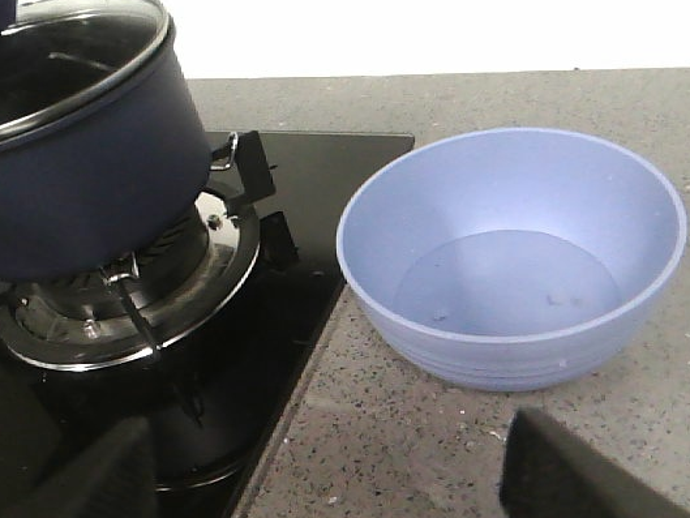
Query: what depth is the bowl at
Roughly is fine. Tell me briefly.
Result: The distance from the camera to the bowl is 35 cm.
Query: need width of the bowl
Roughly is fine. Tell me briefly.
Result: The breadth of the bowl is about 14 cm.
